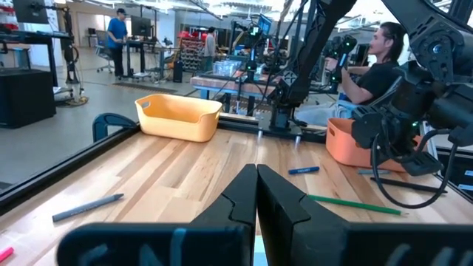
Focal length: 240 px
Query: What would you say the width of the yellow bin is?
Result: Approx. 19.7 cm.
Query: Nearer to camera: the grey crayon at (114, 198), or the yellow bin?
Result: The grey crayon.
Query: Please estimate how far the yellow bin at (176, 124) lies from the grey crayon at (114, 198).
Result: Approx. 25.8 cm.
